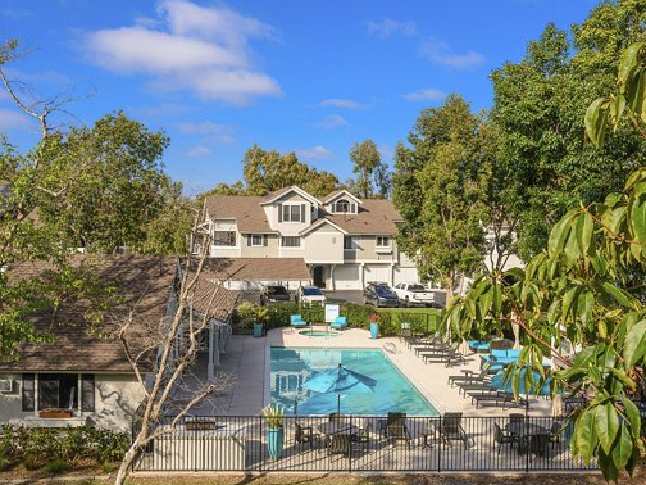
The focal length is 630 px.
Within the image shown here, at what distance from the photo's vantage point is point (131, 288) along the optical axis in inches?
859

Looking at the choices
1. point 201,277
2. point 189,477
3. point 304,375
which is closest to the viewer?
point 189,477

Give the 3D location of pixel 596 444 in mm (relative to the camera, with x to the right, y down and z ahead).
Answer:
(1700, 1256, 4004)

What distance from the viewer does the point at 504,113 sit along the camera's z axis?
70.9 feet

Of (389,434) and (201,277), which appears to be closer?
(389,434)

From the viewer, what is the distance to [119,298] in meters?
18.3

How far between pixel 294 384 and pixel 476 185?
45.2 feet

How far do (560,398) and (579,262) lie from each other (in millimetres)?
17237

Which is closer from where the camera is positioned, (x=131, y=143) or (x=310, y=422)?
(x=310, y=422)

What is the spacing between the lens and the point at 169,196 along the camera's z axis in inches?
1471

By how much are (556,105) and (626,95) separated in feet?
53.1

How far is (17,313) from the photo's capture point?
14.2 meters

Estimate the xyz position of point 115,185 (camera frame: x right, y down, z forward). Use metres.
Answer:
(-11.25, -3.10, 33.88)

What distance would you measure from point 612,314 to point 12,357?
45.4 feet

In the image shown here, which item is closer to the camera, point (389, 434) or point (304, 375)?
point (389, 434)

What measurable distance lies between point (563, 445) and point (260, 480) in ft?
29.6

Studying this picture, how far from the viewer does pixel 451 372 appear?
28941 mm

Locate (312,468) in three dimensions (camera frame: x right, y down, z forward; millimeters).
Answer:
(-296, 6035, 16882)

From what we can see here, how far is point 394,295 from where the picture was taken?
49.6 m

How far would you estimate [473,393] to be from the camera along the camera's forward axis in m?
25.3

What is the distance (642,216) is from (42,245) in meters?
14.6

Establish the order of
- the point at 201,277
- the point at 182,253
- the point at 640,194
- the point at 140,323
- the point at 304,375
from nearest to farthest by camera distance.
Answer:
the point at 640,194 → the point at 140,323 → the point at 304,375 → the point at 201,277 → the point at 182,253

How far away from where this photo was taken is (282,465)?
56.0 ft
